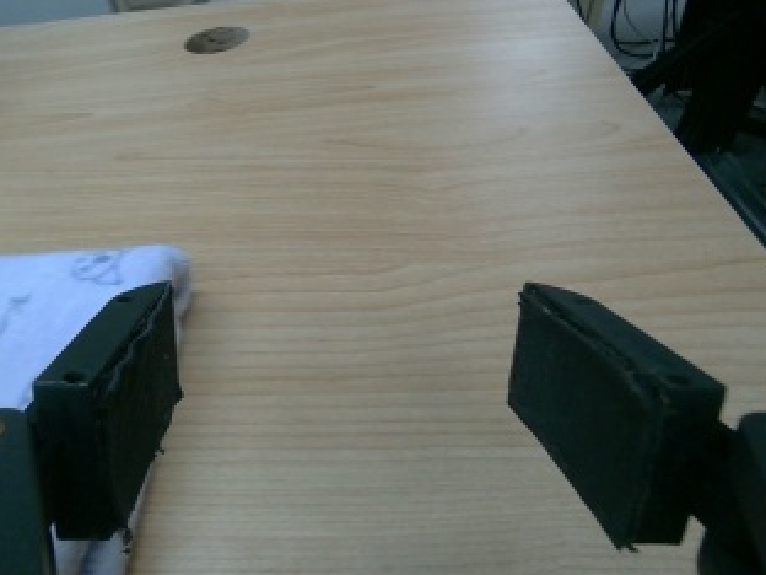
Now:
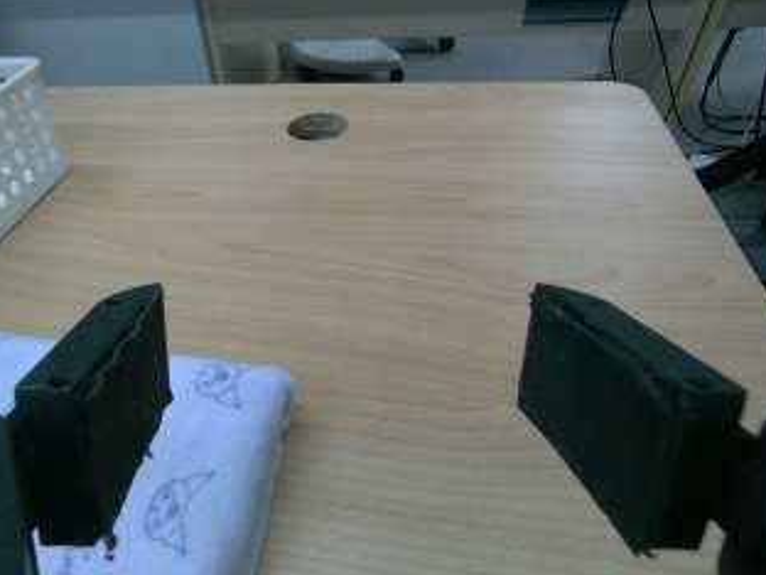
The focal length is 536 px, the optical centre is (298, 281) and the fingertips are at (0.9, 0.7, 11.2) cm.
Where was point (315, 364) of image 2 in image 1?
[217, 252]
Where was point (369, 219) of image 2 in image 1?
[272, 115]
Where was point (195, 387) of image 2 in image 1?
[72, 273]
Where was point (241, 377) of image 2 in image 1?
[124, 257]
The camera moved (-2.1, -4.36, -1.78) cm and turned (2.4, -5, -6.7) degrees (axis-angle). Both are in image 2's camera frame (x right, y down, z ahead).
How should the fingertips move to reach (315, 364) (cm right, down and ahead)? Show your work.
Match in image 1: (217, 252)
Lens distortion: small
With the camera's turn undone = (217, 252) rotated by (-2.4, 5, 6.7) degrees = (267, 268)
Parallax in y = 268 - 364 = -96 px
Pixels from centre = 268 - 281 = -13 px
Depth = (focal length * move down - pixels from centre * move ahead) / parallax = (536 * (-4.36) - (-13) * (-1.78)) / (-96) = (-2336.96 - 23.14) / (-96) = -2360.1 / (-96) = 24.6 cm
Right of the camera = (x - centre x) * depth / focal length = (315 - 298) * 24.6 / 536 = 0.8 cm
Down from the camera = (y - centre y) * depth / focal length = (364 - 281) * 24.6 / 536 = 3.8 cm
From the fingertips = (right, down, depth) - fingertips = (0.8, 3.8, 24.6) - (0.9, 0.7, 11.2) = (-0.1, 3.1, 13.4) cm
Between the fingers? no
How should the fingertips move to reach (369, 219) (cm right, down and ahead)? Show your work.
Match in image 1: (272, 115)
Lens distortion: small
With the camera's turn undone = (272, 115) rotated by (-2.4, 5, 6.7) degrees = (337, 140)
Parallax in y = 140 - 219 = -79 px
Pixels from centre = 140 - 281 = -141 px
Depth = (focal length * move down - pixels from centre * move ahead) / parallax = (536 * (-4.36) - (-141) * (-1.78)) / (-79) = (-2336.96 - 250.98) / (-79) = -2587.94 / (-79) = 32.8 cm
Right of the camera = (x - centre x) * depth / focal length = (369 - 298) * 32.8 / 536 = 4.3 cm
Down from the camera = (y - centre y) * depth / focal length = (219 - 281) * 32.8 / 536 = -3.8 cm
From the fingertips = (right, down, depth) - fingertips = (4.3, -3.8, 32.8) - (0.9, 0.7, 11.2) = (3.4, -4.5, 21.6) cm
Between the fingers? no
